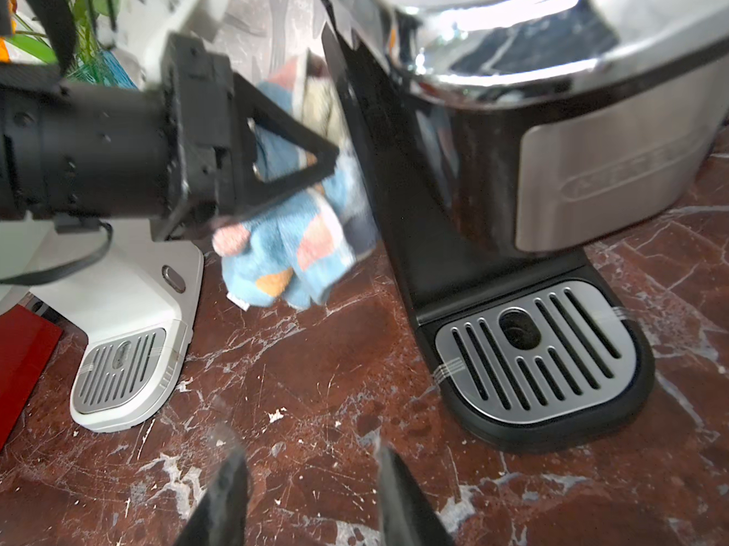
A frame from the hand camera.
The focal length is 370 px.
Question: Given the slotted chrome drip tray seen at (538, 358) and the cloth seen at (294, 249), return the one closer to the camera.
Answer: Should be the cloth.

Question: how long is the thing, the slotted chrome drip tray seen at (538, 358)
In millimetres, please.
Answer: It comes to about 103 mm.

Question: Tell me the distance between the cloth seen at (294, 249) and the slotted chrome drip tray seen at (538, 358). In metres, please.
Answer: roughly 0.162 m

